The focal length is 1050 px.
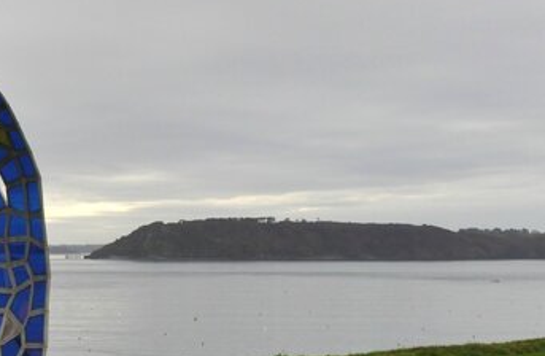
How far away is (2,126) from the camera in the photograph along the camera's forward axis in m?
9.88

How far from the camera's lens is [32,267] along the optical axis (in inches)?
384

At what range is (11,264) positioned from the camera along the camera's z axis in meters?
10.00

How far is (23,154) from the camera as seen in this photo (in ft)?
32.3

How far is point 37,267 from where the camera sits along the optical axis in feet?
31.9

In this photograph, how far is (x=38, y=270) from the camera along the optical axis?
9697 mm

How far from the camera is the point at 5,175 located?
10.00m
